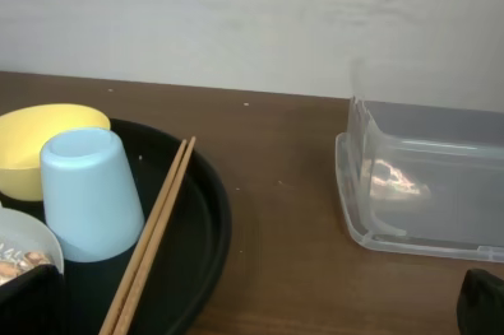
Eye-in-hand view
Along the approach direction, how far must the gripper still advance to reach the blue cup seen at x=93, y=214, in inches?
=> 7.0
Distance between end-effector fingertips and the round black tray seen at x=188, y=266, in inches?
=> 9.4
Tell me the distance between the camera and the wooden chopstick seen at x=139, y=250. (in inches)
=> 12.2
how much do we shift the wrist sideways to center the fingers on the blue cup seen at x=93, y=214
(in inches) Count right as positive.
=> -4.8
